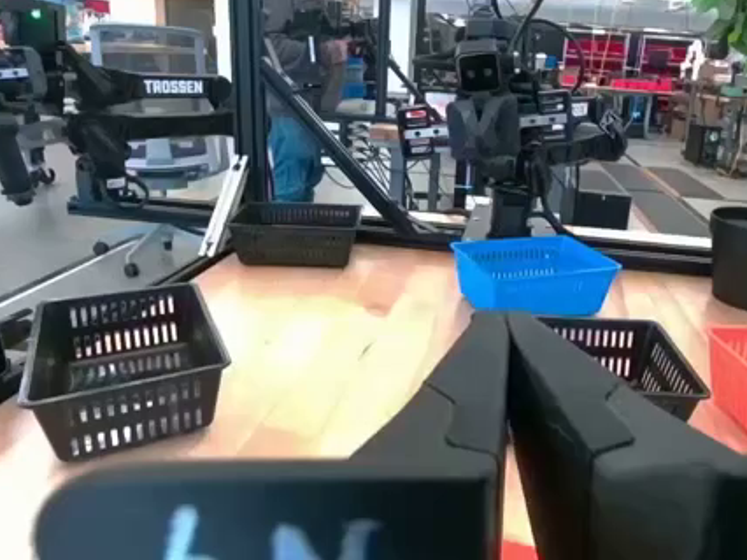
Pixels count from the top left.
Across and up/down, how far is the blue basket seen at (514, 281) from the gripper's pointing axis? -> 4.4 centimetres right, 16.8 centimetres down.
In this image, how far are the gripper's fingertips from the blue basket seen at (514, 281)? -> 43.6 centimetres.
